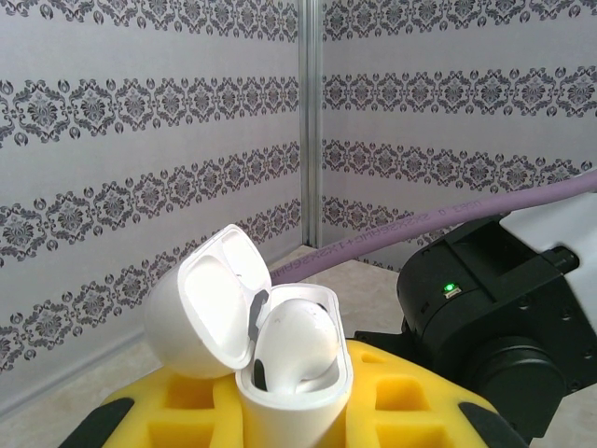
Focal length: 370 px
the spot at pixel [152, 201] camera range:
57 cm
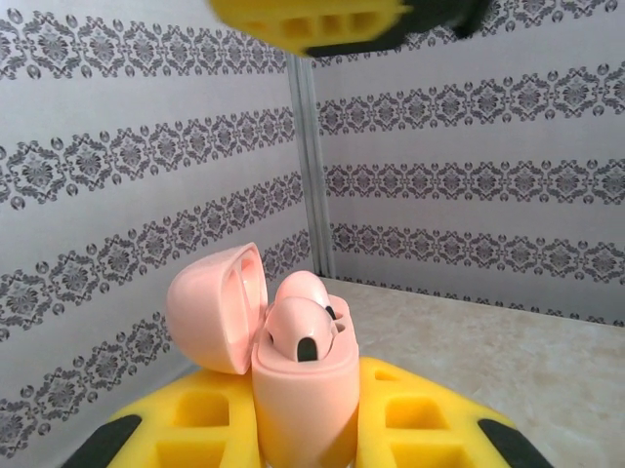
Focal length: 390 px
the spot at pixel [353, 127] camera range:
78 cm
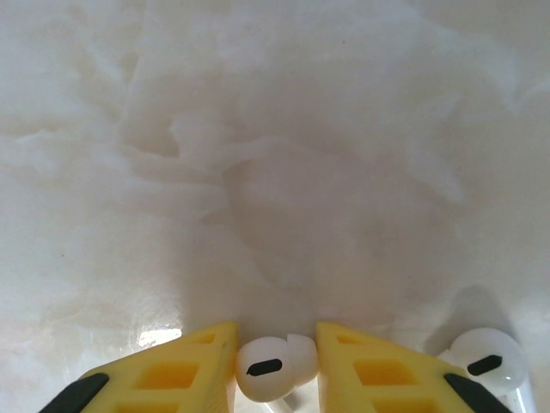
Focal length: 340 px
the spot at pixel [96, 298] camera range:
9 cm
